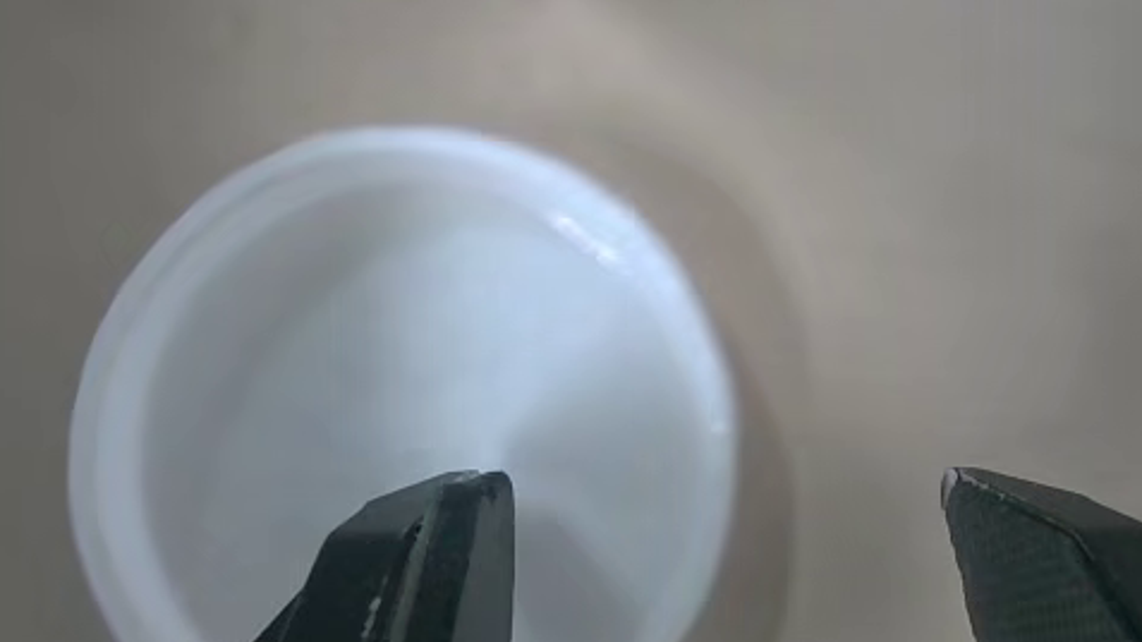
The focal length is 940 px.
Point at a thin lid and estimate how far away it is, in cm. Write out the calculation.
Position in the image: (326, 348)
Edges: (81, 379), (733, 500)
Size in pixels = √((733 − 81)² + (500 − 379)²) = 663 px
True size ≈ 7.2 cm
Distance = focal length × true size / size in pixels = 940 × 7.2 / 663 = 10.2 cm
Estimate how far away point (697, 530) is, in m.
0.10
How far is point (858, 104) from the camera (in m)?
0.11
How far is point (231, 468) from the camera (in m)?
0.10
